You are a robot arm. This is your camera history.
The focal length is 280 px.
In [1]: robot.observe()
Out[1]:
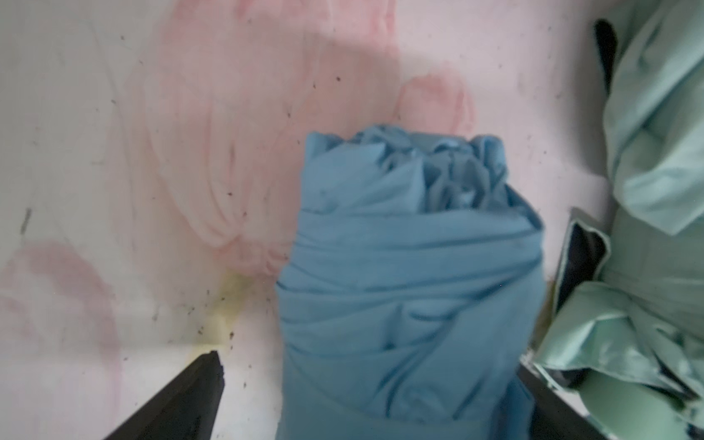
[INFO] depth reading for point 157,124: 0.090 meters
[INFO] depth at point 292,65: 0.091 meters
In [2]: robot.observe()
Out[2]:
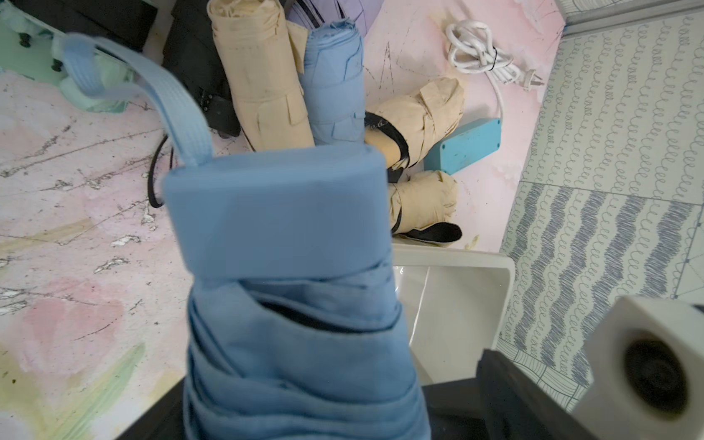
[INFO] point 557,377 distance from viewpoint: 0.585 meters
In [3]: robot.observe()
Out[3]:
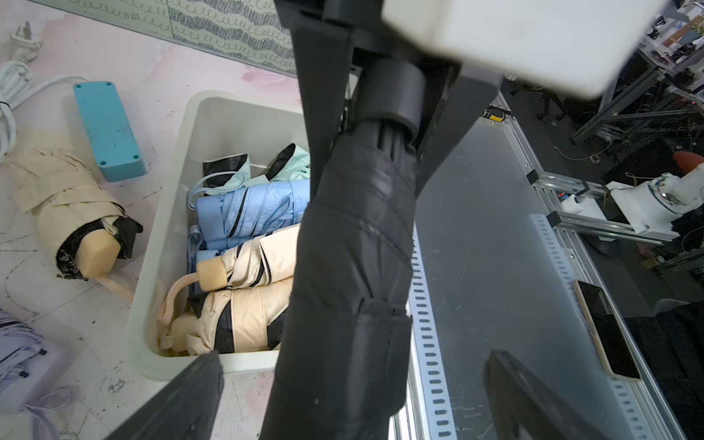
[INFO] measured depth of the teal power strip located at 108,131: 0.392 meters
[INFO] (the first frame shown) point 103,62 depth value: 0.084 meters
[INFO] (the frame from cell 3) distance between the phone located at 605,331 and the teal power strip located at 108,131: 0.906 meters
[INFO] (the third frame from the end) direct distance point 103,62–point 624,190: 0.175 meters
